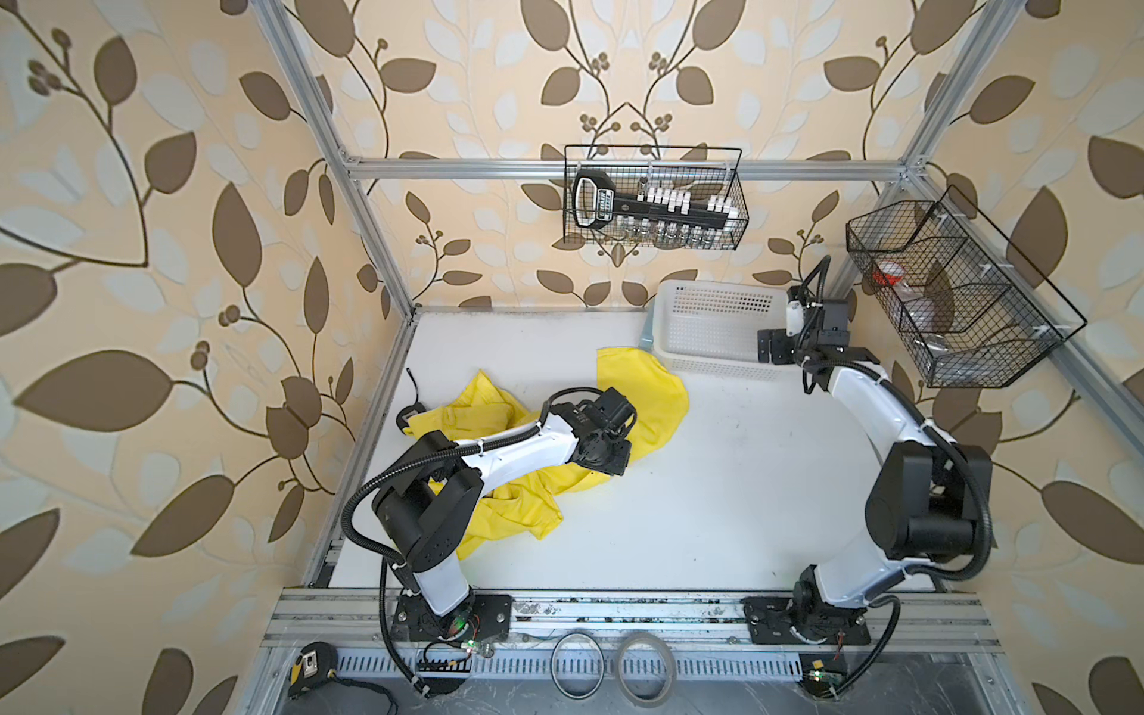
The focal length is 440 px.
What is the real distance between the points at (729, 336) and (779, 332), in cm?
34.5
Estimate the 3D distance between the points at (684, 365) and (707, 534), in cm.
38.2
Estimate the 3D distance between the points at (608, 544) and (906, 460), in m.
0.539
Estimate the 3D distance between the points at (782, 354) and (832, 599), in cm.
40.7
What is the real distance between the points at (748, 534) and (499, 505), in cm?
48.2
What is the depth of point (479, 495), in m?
0.466
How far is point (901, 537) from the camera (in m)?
0.468
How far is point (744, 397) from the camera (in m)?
1.050
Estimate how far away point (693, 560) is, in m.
0.825
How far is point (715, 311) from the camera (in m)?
1.192
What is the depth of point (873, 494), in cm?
51.2
